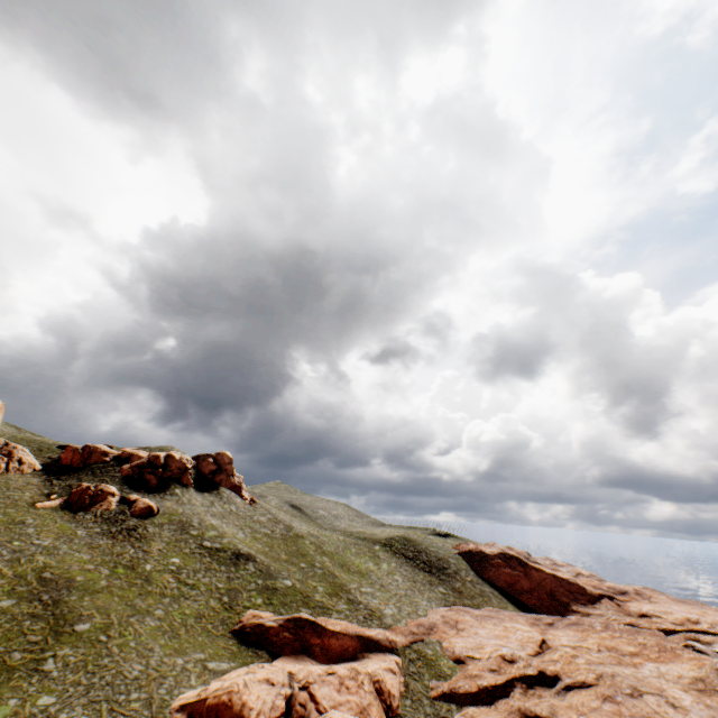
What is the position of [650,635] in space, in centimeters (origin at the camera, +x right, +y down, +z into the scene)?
(3946, 3748, 4866)

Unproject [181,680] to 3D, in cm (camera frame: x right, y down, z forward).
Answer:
(-1429, 2584, 2886)

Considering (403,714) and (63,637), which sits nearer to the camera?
(63,637)

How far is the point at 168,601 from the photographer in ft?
125

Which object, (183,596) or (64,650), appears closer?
(64,650)

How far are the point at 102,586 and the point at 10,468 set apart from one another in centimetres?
3117

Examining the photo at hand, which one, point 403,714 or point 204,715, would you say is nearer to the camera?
point 204,715

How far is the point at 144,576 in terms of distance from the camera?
133 feet

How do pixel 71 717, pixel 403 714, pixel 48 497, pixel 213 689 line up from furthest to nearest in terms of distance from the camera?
pixel 48 497 > pixel 403 714 > pixel 213 689 > pixel 71 717

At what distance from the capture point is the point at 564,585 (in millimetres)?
67125

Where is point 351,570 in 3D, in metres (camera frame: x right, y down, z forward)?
(-1.16, 33.76, 57.31)

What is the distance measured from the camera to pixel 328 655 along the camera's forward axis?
36344 mm

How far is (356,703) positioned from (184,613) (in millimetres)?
19461

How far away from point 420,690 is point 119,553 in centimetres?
3679

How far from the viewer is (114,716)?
960 inches

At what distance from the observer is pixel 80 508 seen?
49844mm

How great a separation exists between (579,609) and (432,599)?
2929cm

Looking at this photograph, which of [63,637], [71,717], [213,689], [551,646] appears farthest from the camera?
[551,646]

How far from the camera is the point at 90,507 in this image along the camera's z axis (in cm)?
5056

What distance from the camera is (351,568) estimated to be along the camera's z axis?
58.2 meters

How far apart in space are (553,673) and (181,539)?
46.8m

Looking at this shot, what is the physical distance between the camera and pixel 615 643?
4738cm

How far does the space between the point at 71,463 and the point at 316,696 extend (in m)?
56.5
